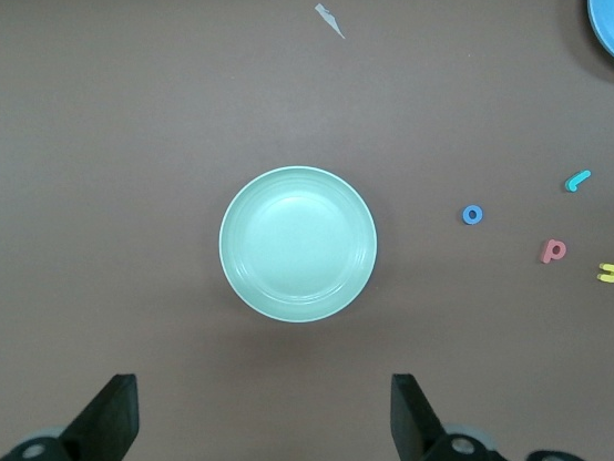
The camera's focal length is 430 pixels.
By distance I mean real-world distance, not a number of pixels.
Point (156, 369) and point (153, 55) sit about sixteen inches from each other.
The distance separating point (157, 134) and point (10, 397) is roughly sixteen inches.
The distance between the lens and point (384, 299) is twenty-three inches.
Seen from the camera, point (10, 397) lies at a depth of twenty-three inches.
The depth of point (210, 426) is twenty-three inches.
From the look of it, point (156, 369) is twenty-three inches from the camera.
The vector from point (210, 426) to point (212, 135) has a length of fifteen inches.
